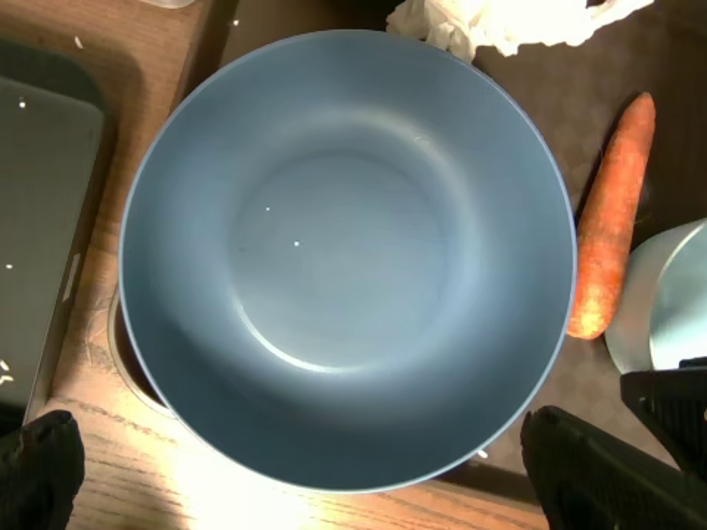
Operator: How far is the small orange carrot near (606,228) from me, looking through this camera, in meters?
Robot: 0.244 meters
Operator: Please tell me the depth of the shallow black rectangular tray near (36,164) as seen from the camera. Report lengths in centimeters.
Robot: 23.8 centimeters
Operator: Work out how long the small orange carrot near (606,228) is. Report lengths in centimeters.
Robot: 12.8 centimeters
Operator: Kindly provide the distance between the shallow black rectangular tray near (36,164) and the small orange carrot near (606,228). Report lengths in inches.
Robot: 11.5 inches
